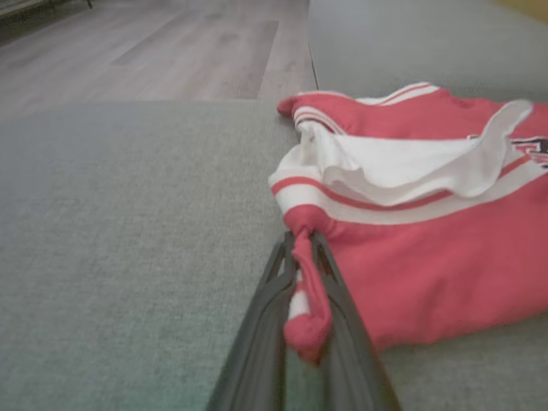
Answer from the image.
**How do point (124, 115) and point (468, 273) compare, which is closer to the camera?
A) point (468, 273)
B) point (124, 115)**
A

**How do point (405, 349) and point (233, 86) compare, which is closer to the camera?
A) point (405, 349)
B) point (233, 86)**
A

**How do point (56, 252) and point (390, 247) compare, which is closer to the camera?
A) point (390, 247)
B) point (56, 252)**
A

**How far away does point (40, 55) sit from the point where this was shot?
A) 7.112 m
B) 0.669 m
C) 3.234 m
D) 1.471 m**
D

